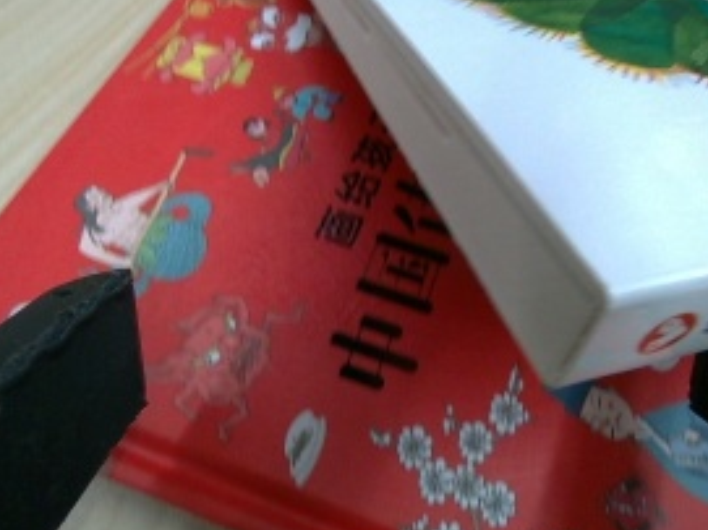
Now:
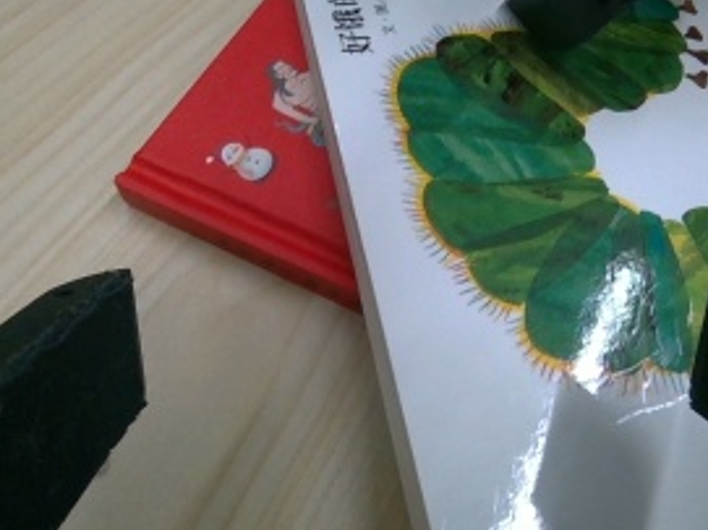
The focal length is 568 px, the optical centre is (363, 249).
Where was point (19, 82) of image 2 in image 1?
out of view
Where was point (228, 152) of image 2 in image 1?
hidden
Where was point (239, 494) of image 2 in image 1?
out of view
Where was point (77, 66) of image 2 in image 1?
out of view
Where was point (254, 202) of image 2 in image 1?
hidden
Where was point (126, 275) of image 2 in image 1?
on the gripper
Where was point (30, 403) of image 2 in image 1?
on the gripper
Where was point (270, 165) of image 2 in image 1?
hidden
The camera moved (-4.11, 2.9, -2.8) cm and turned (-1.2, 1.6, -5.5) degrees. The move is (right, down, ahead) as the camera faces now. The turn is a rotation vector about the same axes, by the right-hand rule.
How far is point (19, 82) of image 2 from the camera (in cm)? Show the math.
Same point in image 1: out of view, so can't triangulate
Depth by eye ≈ 15.8 cm
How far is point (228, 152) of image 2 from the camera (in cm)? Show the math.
Same point in image 1: hidden, so can't triangulate
Depth by eye ≈ 14.2 cm
